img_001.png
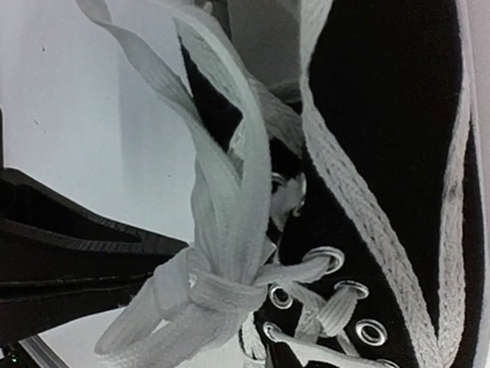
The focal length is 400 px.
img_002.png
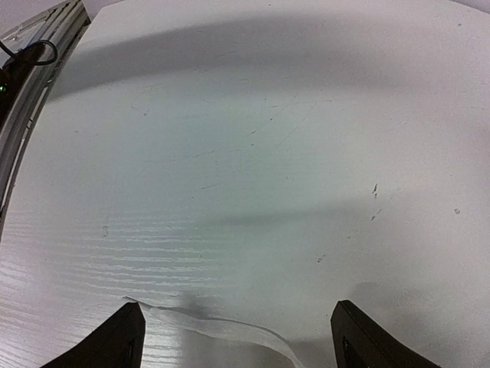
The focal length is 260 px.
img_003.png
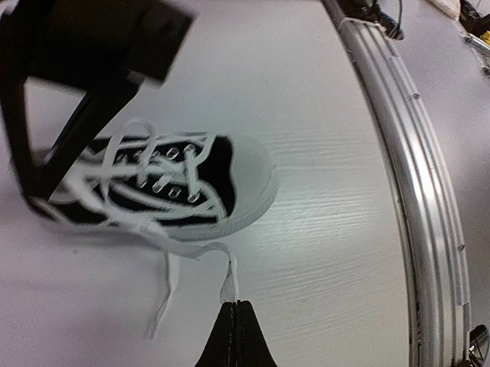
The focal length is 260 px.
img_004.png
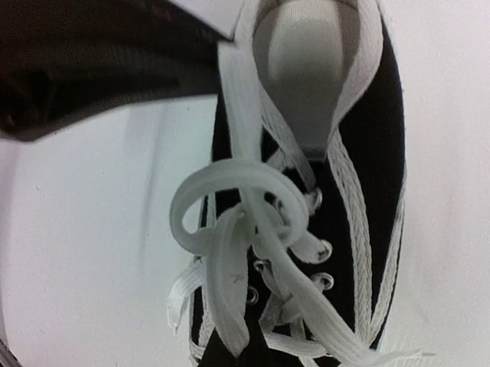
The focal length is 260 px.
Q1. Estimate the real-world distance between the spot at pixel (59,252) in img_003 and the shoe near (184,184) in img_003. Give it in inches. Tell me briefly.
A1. 6.1 inches

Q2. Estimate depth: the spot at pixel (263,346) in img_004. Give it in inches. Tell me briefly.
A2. 2.6 inches, roughly.

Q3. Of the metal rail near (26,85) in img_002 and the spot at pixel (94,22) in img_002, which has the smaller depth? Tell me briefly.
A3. Going with the metal rail near (26,85) in img_002.

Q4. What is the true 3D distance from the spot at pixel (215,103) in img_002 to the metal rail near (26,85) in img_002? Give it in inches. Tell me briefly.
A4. Roughly 9.2 inches in a straight line.

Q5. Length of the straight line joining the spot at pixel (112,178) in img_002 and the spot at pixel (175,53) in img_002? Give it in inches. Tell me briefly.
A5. About 5.0 inches apart.

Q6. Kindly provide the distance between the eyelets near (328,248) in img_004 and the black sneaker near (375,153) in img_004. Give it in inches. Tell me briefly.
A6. Best guess: 1.2 inches.

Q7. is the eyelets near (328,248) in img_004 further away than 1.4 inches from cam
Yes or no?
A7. yes

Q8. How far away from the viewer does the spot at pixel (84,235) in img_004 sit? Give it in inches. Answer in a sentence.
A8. It's 7.4 inches away.

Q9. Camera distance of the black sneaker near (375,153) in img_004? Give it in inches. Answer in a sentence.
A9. That's 2.7 inches.

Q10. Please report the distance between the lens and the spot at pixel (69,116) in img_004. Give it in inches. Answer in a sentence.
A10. It's about 2.7 inches away.

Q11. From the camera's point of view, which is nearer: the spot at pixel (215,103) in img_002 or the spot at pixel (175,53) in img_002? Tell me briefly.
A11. the spot at pixel (215,103) in img_002

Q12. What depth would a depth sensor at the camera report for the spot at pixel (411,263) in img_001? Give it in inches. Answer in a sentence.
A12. It's 3.1 inches away.

